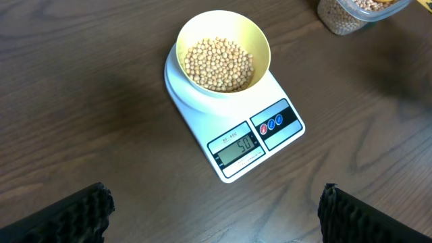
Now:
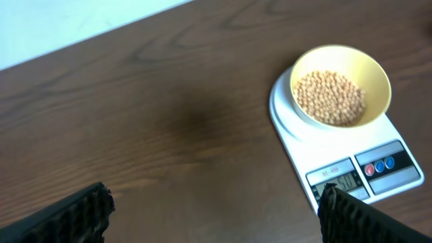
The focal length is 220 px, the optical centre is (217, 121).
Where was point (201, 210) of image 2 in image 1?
hidden
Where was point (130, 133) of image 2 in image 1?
out of view
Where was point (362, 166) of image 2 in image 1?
[257, 127]
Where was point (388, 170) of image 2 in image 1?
[278, 126]
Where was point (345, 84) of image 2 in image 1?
[235, 50]
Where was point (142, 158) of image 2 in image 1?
[15, 162]
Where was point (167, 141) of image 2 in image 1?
[48, 136]
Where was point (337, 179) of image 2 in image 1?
[237, 142]
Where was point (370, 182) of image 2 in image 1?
[264, 140]
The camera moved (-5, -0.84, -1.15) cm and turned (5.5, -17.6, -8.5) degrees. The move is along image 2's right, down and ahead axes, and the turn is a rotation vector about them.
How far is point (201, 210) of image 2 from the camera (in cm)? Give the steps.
Match in image 1: hidden, so can't triangulate
Depth ~ 31.5 cm
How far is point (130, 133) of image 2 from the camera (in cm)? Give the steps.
Match in image 1: out of view, so can't triangulate
Depth ~ 37.5 cm
